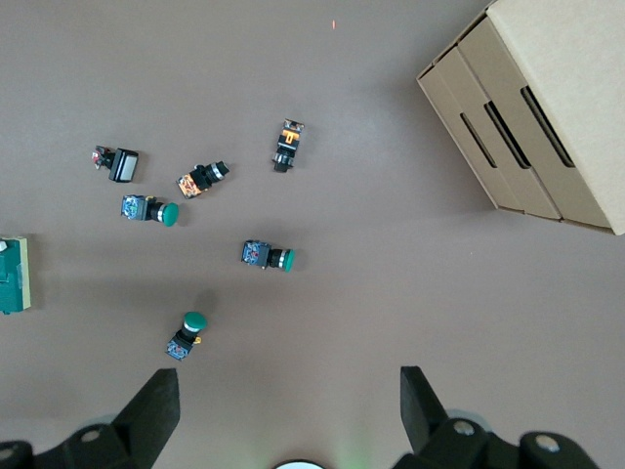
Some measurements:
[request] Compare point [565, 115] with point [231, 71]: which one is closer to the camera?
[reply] point [565, 115]
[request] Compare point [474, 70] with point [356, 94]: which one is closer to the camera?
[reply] point [474, 70]
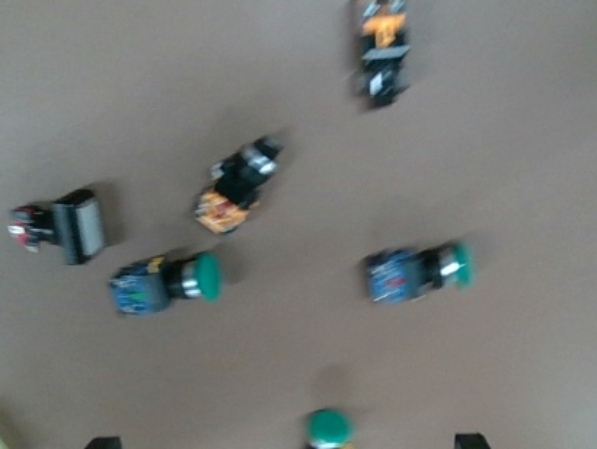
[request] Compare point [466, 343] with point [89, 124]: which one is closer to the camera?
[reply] point [89, 124]
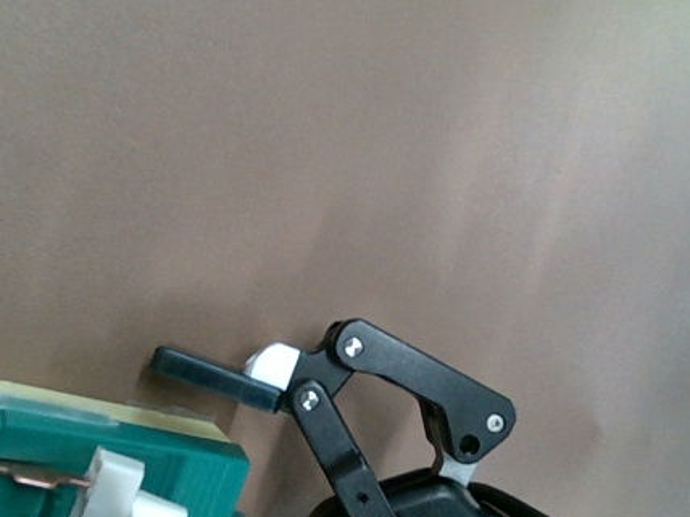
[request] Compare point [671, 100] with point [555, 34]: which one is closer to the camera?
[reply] point [555, 34]
